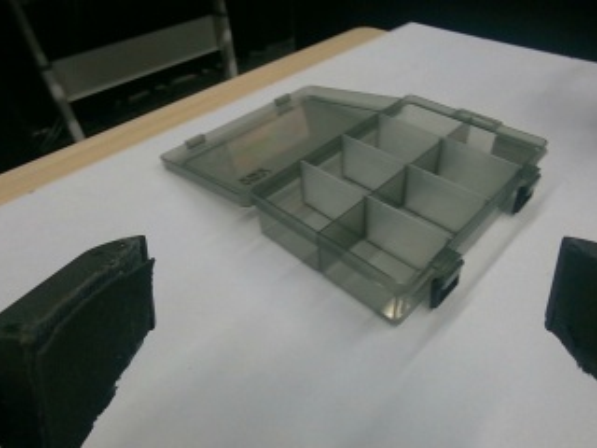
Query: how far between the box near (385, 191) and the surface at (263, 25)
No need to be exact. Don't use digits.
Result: Two hundred thirty-one centimetres.
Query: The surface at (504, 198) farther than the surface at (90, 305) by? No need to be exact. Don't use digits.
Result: Twenty-two centimetres.
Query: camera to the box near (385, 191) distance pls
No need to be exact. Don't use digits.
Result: Twenty-nine centimetres.
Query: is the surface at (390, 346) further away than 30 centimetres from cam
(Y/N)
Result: N.
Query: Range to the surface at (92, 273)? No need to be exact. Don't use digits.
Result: Seven centimetres.
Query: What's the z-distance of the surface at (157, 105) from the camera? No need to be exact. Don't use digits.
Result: One hundred ninety-seven centimetres.
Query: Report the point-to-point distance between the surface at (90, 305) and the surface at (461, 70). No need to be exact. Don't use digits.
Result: Fifty-five centimetres.
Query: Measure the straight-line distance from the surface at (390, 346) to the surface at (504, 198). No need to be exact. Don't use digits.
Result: Fourteen centimetres.
